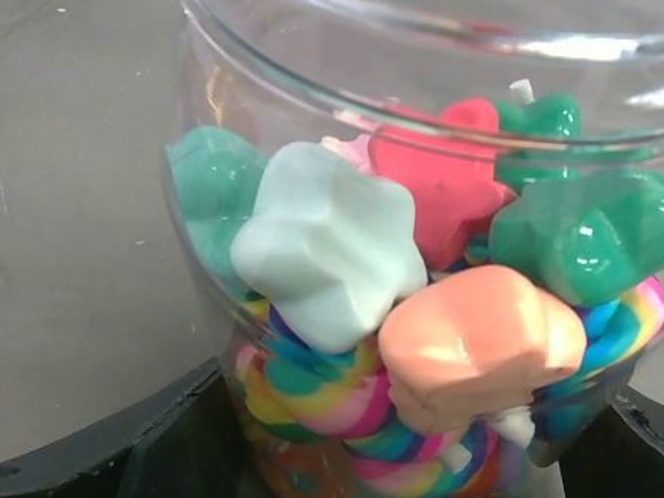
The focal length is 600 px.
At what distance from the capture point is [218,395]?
12.1 centimetres

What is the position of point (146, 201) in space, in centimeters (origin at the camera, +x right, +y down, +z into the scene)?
(-5.7, -1.4, 19.2)

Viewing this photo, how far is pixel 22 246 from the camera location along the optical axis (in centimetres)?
18.0

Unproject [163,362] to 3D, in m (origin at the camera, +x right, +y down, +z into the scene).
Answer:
(-0.043, 0.030, 0.158)

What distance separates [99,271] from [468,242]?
135 millimetres

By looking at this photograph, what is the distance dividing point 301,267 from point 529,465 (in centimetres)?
6.6

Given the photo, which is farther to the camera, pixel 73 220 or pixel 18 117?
pixel 18 117

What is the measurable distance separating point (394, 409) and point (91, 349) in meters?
0.111

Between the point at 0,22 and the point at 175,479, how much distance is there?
0.217m

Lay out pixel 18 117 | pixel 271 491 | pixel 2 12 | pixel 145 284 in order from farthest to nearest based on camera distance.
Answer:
1. pixel 2 12
2. pixel 18 117
3. pixel 145 284
4. pixel 271 491

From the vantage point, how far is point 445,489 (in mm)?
91

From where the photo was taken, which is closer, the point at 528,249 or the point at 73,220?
the point at 528,249

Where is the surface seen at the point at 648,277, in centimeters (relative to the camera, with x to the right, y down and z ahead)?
(3.9, 0.3, 6.9)

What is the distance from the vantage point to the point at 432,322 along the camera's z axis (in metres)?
0.061

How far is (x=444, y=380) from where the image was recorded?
5.9 centimetres

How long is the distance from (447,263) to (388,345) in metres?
0.013

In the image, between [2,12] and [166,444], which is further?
[2,12]

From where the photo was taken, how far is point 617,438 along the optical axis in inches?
3.64

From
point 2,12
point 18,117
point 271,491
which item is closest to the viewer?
point 271,491

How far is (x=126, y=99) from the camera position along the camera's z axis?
221mm

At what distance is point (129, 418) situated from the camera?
10.2 cm

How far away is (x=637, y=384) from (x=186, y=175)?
138 millimetres

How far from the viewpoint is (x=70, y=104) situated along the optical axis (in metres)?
0.218
